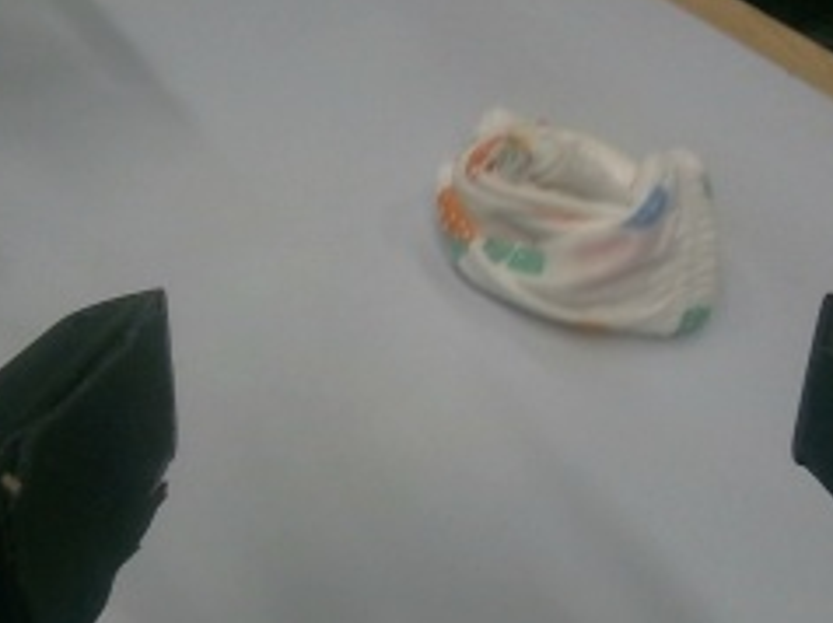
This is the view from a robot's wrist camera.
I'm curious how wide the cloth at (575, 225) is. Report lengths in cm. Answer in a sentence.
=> The cloth at (575, 225) has a width of 6.7 centimeters.
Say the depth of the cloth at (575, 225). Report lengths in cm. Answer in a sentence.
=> Along the camera's viewing axis, the cloth at (575, 225) is 25.9 centimeters out.
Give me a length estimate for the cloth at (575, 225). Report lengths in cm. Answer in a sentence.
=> The overall length of the cloth at (575, 225) works out to 10.2 centimeters.
